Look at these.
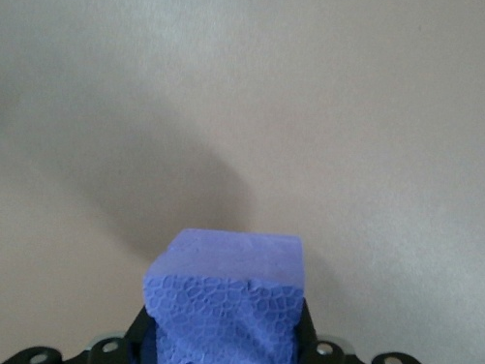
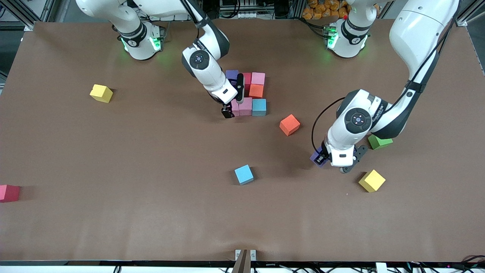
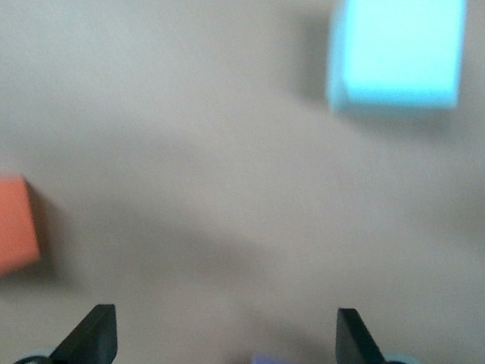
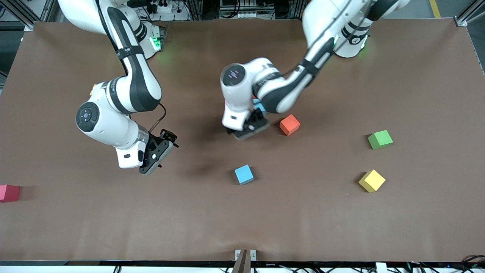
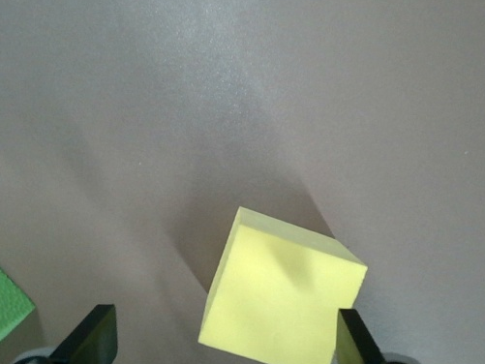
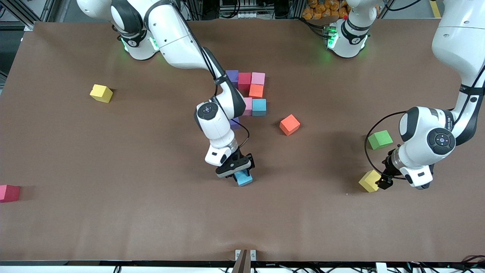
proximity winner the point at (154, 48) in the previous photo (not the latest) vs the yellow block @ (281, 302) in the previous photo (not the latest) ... The yellow block @ (281, 302) in the previous photo (not the latest)
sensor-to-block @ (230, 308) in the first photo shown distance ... 5.1 inches
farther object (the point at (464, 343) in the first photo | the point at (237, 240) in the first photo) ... The point at (464, 343) in the first photo
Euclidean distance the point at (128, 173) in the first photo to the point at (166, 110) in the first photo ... 1.8 inches
